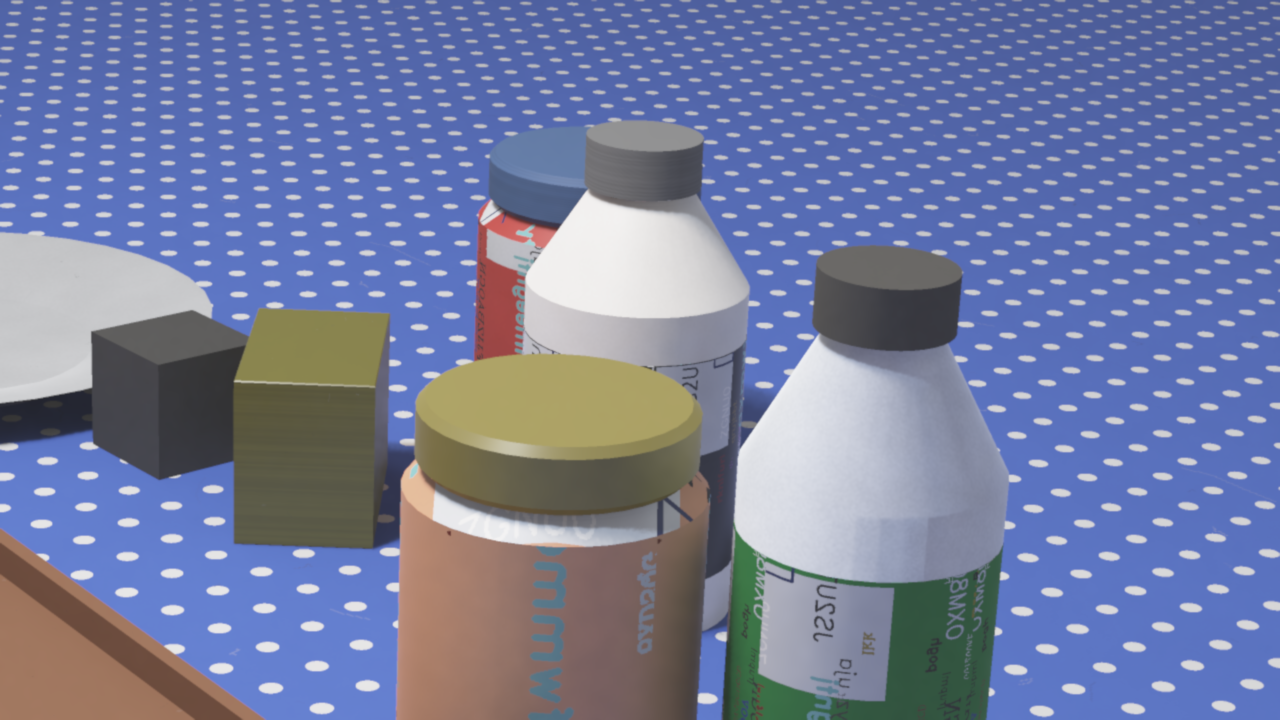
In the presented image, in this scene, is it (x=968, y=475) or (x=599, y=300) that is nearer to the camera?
(x=968, y=475)

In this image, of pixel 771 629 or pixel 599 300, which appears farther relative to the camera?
pixel 599 300

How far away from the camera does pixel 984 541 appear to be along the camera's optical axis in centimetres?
59.7

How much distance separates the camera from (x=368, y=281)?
1031mm

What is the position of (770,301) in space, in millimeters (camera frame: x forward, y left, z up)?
(1032, -46, 21)

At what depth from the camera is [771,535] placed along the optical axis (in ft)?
1.96

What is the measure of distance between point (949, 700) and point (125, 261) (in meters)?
0.47

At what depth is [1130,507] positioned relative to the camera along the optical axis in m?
0.86

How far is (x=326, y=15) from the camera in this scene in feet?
4.67

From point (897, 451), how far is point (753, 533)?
0.120 feet

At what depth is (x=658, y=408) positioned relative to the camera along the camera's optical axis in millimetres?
613

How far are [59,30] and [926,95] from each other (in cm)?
40.6

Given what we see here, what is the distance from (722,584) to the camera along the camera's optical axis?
76.9cm

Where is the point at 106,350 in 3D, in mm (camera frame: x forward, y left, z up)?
(855, 157, 3)

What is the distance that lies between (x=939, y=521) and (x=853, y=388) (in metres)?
0.03

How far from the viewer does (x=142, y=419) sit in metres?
0.85

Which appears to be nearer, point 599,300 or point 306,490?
point 599,300
